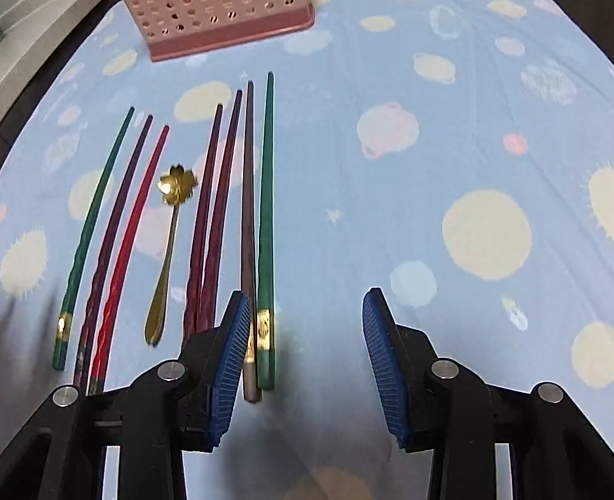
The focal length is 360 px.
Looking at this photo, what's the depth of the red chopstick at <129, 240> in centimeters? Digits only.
22.4
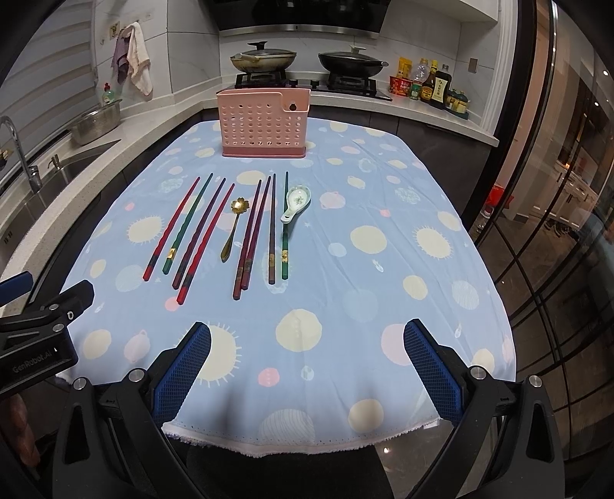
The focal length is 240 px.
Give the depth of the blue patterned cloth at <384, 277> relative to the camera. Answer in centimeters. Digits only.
27.8
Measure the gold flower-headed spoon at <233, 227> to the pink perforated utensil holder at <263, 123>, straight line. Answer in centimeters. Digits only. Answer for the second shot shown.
24.2
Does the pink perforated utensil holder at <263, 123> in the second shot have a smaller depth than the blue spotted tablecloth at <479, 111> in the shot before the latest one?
No.
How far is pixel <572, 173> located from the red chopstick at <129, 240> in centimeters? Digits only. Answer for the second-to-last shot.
29.5
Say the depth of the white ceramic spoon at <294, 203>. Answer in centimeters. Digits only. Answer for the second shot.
35.8
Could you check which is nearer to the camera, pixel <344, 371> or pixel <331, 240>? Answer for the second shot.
pixel <344, 371>
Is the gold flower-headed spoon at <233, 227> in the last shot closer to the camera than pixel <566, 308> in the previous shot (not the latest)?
No.
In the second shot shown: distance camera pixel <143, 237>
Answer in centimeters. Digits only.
29.9
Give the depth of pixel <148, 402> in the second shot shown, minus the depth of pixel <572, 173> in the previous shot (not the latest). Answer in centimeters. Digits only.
-12.8
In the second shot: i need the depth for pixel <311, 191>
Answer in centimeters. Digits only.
38.7
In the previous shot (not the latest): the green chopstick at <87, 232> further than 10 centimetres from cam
Yes.
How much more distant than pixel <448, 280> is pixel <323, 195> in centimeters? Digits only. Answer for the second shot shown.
10.1
